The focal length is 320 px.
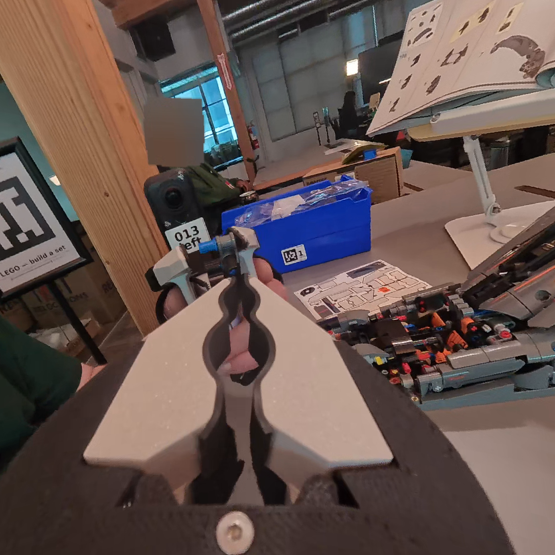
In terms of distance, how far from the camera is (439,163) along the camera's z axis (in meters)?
4.35

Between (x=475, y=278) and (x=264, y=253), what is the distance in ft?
1.11

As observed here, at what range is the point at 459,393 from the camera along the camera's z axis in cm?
26.5

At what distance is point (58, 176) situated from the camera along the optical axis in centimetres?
68.8

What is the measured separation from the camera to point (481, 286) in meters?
0.30

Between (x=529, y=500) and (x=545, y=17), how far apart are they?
18.61 inches

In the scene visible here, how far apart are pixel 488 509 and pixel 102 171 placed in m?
0.80

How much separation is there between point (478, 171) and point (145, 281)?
27.38 inches

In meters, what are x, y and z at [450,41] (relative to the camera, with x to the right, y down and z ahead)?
(0.233, -0.324, 0.524)

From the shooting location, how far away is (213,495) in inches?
9.24

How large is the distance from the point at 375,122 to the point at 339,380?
0.60 meters

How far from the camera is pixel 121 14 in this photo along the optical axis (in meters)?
4.48

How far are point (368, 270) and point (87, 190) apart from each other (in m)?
0.62

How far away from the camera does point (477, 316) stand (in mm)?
287

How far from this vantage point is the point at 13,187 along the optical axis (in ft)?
2.28

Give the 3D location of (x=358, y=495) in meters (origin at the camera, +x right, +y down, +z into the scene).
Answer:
(0.014, 0.040, 0.057)

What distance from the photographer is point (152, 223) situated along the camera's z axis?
74.1 centimetres

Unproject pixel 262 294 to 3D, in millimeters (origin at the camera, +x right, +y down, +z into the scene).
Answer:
(-7, 7, 116)
